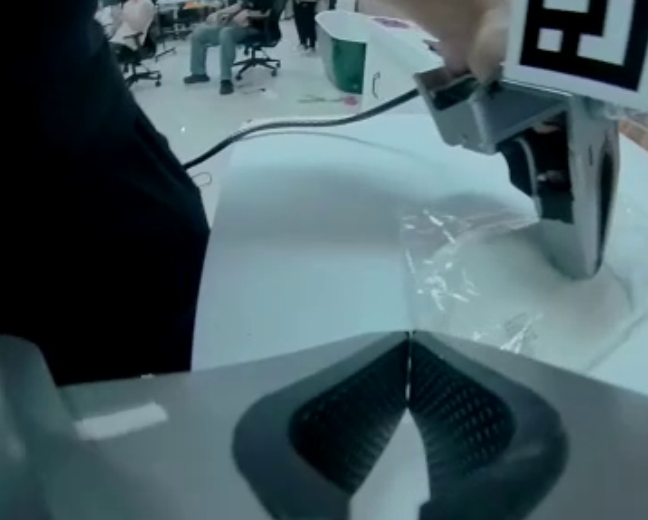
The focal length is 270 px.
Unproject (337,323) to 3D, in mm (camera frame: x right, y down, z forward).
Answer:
(8, 39, 176)

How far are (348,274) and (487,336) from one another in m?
0.103

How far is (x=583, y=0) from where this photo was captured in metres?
0.036

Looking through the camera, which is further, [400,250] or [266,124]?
[266,124]

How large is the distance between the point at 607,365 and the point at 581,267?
0.079m

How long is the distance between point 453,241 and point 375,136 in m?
0.182

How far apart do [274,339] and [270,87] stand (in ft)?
9.888

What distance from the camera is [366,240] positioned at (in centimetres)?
21.5

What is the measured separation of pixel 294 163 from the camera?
28.4 centimetres

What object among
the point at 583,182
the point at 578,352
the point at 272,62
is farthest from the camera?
the point at 272,62

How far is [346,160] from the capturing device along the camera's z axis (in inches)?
11.18

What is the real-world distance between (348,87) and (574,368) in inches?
108.12

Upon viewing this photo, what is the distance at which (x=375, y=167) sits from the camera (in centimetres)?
27.3

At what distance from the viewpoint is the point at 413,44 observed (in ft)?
1.820

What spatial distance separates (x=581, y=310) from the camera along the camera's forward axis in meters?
0.152

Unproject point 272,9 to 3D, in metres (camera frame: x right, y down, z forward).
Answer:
(-0.754, -2.550, 2.271)

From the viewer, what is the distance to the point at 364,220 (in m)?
0.229

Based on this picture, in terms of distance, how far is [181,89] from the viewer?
2731mm

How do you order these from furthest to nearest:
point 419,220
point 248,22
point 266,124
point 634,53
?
point 248,22 > point 266,124 > point 419,220 > point 634,53

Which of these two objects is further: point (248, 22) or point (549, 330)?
point (248, 22)

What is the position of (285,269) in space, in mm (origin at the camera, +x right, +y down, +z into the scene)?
(-28, 7, 204)

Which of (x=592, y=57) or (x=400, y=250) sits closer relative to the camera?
(x=592, y=57)

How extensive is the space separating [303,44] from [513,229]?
13.761ft
